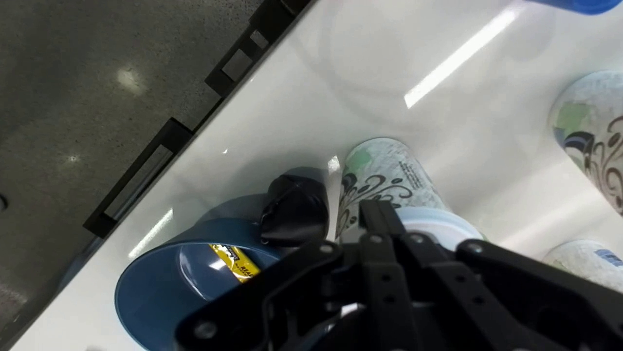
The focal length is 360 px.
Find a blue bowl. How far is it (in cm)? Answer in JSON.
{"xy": [178, 276], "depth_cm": 34.4}
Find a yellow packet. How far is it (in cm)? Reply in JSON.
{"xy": [236, 260], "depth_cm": 32.8}
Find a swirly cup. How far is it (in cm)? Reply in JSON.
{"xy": [383, 176], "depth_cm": 22.4}
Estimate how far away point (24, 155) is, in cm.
121.8
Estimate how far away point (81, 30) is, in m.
1.001
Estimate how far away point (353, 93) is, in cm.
25.5
